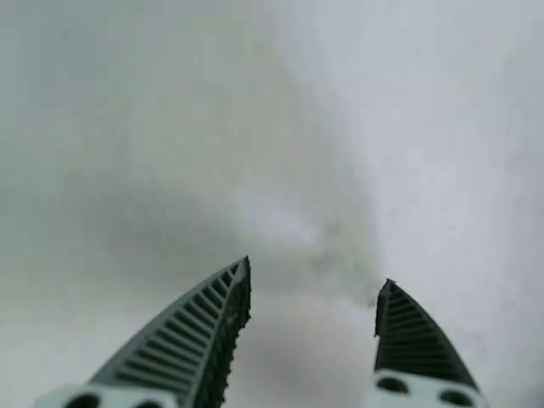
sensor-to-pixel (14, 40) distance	105 mm
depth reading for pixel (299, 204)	121 mm
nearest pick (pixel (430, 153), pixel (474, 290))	pixel (430, 153)
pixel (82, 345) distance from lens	148 mm
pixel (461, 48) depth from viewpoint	99 mm
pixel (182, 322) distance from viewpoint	97 mm
